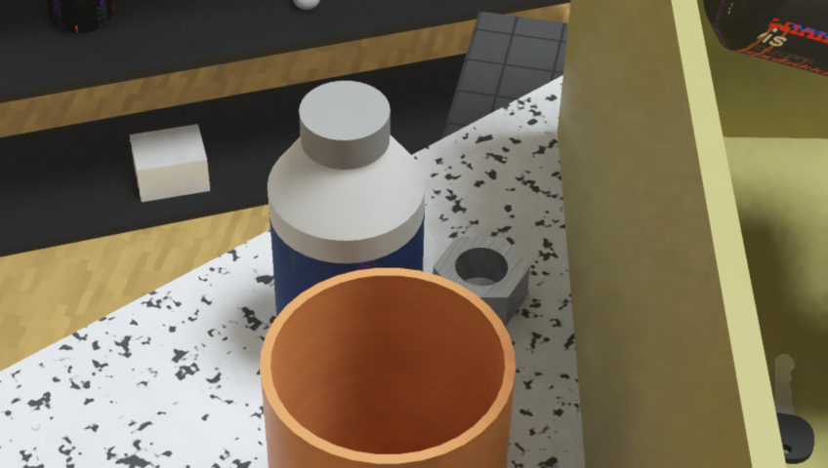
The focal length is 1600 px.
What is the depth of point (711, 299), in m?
0.337
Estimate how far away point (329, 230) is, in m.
0.534
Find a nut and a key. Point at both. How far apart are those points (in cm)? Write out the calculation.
Nut: at (490, 266), depth ≈ 62.3 cm
Key: at (789, 422), depth ≈ 57.3 cm
Difference across the image ≈ 11.8 cm
Depth difference = 62.3 − 57.3 = 5.0 cm
Total distance = √(difference across the image² + depth difference²) = √(11.8² + 5.0²) = 12.8 cm
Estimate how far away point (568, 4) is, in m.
2.103
